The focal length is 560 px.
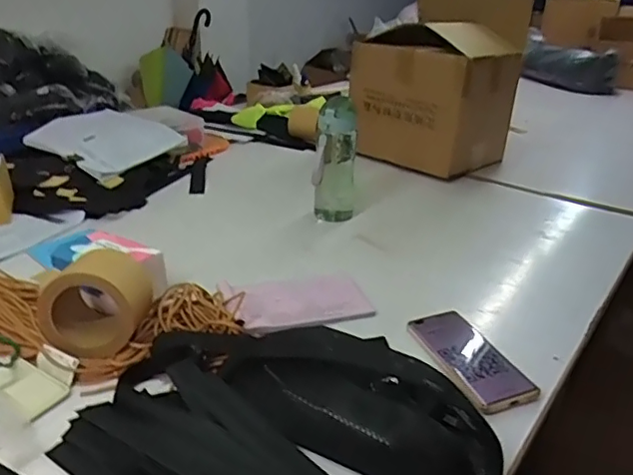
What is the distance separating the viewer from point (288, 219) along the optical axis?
3.242 feet

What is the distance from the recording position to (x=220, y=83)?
2521 mm

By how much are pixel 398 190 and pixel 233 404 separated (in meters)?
0.80

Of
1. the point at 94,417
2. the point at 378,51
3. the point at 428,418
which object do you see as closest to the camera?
the point at 428,418

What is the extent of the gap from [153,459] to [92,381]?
0.15 meters

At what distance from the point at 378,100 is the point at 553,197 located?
0.42 m

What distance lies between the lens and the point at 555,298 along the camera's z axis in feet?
3.90

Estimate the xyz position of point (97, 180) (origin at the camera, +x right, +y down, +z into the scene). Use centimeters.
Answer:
(-40.4, -10.6, 102.5)

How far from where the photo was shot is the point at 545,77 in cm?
223.6

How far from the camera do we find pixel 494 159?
1297mm

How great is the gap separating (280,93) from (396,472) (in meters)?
1.24

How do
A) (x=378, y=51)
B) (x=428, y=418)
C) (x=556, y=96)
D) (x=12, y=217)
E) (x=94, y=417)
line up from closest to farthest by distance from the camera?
1. (x=428, y=418)
2. (x=94, y=417)
3. (x=12, y=217)
4. (x=378, y=51)
5. (x=556, y=96)

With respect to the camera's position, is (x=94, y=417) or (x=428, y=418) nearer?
(x=428, y=418)

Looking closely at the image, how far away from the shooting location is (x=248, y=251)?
0.89 m

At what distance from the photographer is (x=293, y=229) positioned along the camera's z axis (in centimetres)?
93.2

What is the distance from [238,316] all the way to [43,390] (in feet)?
0.74

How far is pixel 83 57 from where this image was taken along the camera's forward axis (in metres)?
2.45

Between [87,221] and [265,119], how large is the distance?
642 mm

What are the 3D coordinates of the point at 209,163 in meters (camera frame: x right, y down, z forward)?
(-0.240, -0.167, 1.243)

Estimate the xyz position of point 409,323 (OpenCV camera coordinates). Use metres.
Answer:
(0.118, 0.109, 0.700)

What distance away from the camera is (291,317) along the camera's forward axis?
2.317 ft

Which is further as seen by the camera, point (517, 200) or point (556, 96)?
point (556, 96)
